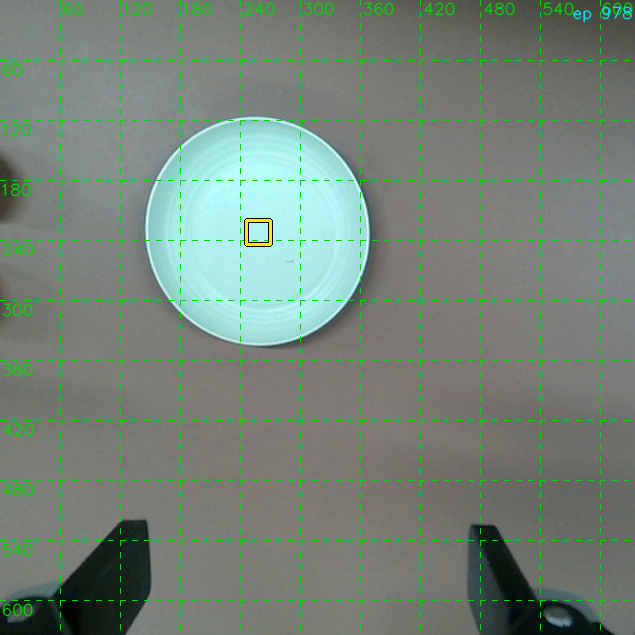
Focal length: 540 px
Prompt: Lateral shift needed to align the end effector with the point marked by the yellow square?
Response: Something like 3.2 inches left.

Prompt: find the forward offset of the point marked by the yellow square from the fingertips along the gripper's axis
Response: 16.5 inches along the approach axis.

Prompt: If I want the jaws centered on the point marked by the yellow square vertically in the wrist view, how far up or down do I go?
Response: A correction of 4.8 inches up.

